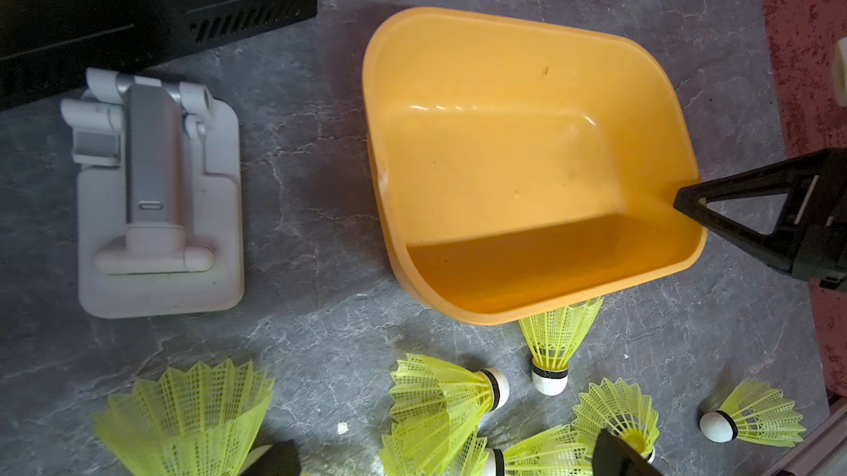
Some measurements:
Question: The shuttlecock at (x=756, y=417) is on the left or the right of the end effector?
Answer: Right.

Question: Estimate how far the shallow orange-yellow plastic storage box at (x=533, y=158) sits to the left or right of the gripper tips. I need it in millimetres.
Answer: Right 72 mm.

Question: Along the direction of approach, how far does the shuttlecock at (x=756, y=417) lie ahead of the tips, in millimetres?
Answer: 160 mm.

Question: How far ahead of the fingertips, in the direction they point, is the shallow orange-yellow plastic storage box, in millimetres?
Answer: 211 mm.

